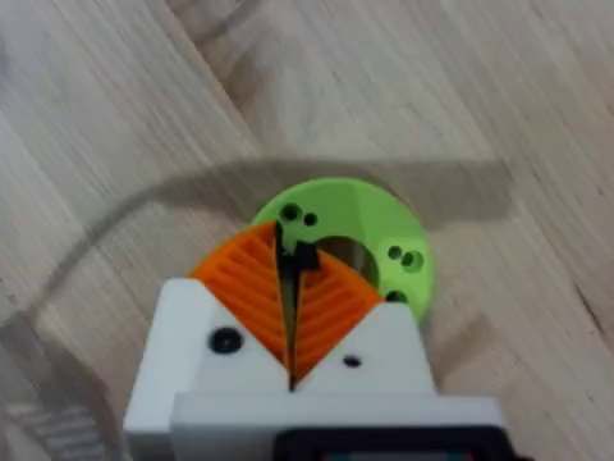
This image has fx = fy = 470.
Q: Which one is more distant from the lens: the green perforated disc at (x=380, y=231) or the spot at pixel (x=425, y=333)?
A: I'd go with the spot at pixel (x=425, y=333).
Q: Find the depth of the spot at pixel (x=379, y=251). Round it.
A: It's about 20 cm away.
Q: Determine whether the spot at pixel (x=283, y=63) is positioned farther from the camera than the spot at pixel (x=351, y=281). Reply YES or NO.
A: YES
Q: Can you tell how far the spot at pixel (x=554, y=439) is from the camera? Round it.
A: 24 cm from the camera.
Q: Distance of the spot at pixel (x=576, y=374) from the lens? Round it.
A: 24 cm.
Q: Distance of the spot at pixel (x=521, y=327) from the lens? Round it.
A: Close to 24 cm.
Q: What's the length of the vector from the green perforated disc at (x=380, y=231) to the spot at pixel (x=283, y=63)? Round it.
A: Around 9 cm.
